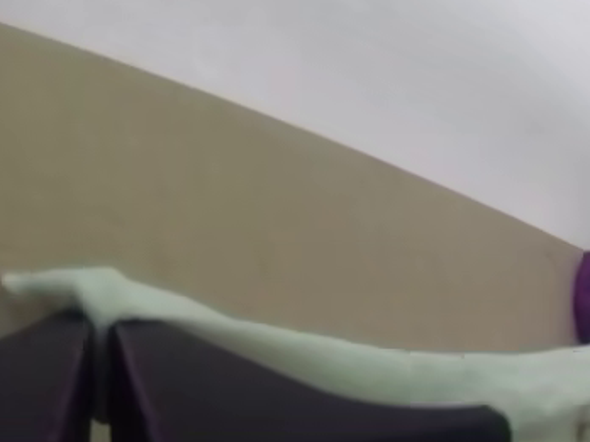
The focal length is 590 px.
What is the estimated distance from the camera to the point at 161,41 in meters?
0.476

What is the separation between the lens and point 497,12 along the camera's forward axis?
0.564m

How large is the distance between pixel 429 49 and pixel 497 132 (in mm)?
196

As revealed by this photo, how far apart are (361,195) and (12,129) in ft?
0.882

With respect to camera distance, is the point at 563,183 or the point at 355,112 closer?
the point at 355,112

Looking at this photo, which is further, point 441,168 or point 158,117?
point 441,168

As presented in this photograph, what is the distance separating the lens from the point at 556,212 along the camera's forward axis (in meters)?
0.944

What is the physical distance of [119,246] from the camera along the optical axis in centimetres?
26.5

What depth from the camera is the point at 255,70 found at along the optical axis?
0.530m

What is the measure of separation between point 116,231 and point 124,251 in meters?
0.012

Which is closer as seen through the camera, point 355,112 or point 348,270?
point 348,270

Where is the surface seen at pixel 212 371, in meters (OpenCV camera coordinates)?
(-0.009, 0.018, 0.069)

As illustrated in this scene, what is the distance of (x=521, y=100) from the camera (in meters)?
0.687

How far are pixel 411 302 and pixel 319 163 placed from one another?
0.400 feet

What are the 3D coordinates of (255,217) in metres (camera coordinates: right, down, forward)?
(-0.024, -0.002, 0.346)

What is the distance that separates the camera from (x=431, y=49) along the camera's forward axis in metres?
0.577

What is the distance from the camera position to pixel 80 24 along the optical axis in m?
0.438

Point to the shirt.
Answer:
[377, 370]
